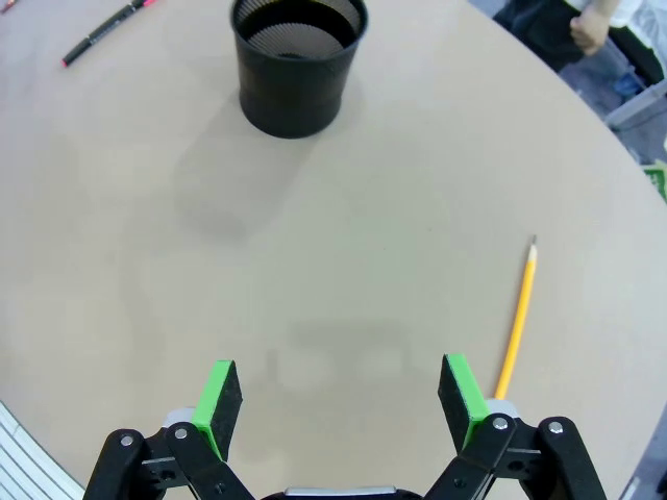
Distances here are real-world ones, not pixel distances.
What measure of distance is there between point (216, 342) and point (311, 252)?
0.093 metres

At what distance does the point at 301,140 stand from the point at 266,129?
2.9 cm

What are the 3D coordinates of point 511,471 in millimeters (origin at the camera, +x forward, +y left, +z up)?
(96, -55, -66)

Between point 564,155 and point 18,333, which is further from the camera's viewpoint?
point 564,155

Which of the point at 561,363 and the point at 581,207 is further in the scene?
the point at 581,207

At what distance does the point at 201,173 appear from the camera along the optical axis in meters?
0.266

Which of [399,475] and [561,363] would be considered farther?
[561,363]

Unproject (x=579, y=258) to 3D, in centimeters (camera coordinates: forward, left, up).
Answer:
(30.8, -23.5, 0.2)

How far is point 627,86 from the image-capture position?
1.385 m

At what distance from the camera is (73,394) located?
227 mm

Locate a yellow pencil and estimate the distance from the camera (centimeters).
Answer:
[519,317], 28.4 centimeters

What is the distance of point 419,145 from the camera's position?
0.972ft

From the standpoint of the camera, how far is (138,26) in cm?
27.5

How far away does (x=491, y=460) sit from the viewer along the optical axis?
0.284 feet

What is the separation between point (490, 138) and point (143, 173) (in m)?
0.294

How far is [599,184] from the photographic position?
32.6cm

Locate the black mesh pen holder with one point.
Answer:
[299,63]

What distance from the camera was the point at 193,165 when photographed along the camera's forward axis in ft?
0.873

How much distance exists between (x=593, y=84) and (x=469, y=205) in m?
1.912
